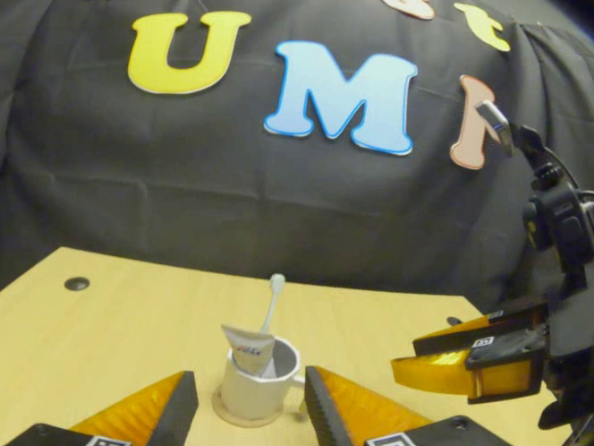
**Question:** I want to know how far the round coaster at (236, 420) is from the wooden desk at (107, 336). [centimetres] Return JSON.
**Answer:** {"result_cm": 27.2}

**Question:** The toothpaste tube at (250, 352) — depth (centimetres)? Return JSON.
**Answer:** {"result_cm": 24.5}

**Question:** The wooden desk at (107, 336) is how far from the camera (centimetres)? Return JSON.
**Answer:** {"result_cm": 36.5}

**Question:** How much greater is the camera distance to point (170, 201) than to the round coaster at (236, 420) (centimetres)? Return JSON.
**Answer:** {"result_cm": 48.3}

**Question:** Find the distance between point (275, 41) and the camera. [centimetres] Return JSON.
**Answer:** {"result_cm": 71.6}

**Question:** Identify the one closer to the camera: point (292, 60) or point (228, 420). Return JSON.
**Answer:** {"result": "point (228, 420)"}

